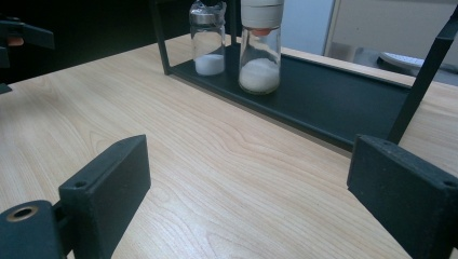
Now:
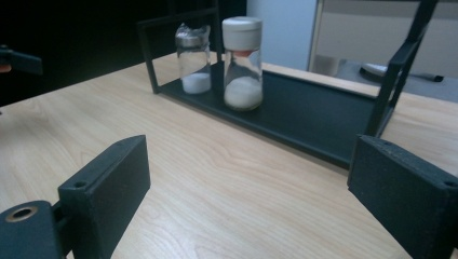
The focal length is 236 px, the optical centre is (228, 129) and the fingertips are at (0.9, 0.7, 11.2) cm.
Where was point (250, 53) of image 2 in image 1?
[269, 31]
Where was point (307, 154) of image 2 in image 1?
[326, 142]
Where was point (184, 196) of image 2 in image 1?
[195, 181]
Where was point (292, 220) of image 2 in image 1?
[310, 211]
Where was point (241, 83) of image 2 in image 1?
[257, 65]
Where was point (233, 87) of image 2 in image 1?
[249, 70]
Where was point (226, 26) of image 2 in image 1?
[244, 1]
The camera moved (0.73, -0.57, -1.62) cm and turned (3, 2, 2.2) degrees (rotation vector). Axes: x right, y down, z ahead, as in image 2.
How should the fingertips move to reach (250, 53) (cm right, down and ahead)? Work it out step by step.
In image 1: (269, 31)
Lens distortion: small
With the camera's turn undone = (269, 31) rotated by (-3, -2, -2.2) degrees = (256, 44)
Disparity in y = 44 - 53 = -9 px, too small to triangulate
Estimated depth ≈ 33.7 cm
Right of the camera = (x - centre x) · depth / focal length = (250 - 228) · 33.7 / 236 = 3.1 cm
Down from the camera = (y - centre y) · depth / focal length = (53 - 129) · 33.7 / 236 = -10.9 cm
Offset = (right, down, depth) - fingertips = (3.1, -10.9, 33.7) - (0.9, 0.7, 11.2) = (2.2, -11.6, 22.5) cm
If I closed now, would that point be between the fingertips? no
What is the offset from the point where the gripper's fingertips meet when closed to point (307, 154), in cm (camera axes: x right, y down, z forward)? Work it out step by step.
In image 1: (326, 142)
Lens distortion: small, but there's too little parallax to triangulate reliably
Estimated depth ≈ 28.6 cm
Right of the camera = (x - centre x) · depth / focal length = (307 - 228) · 28.6 / 236 = 9.6 cm
Down from the camera = (y - centre y) · depth / focal length = (154 - 129) · 28.6 / 236 = 3.0 cm
Offset = (right, down, depth) - fingertips = (9.6, 3.0, 28.6) - (0.9, 0.7, 11.2) = (8.7, 2.3, 17.4) cm
If I closed now, would that point be between the fingertips? no
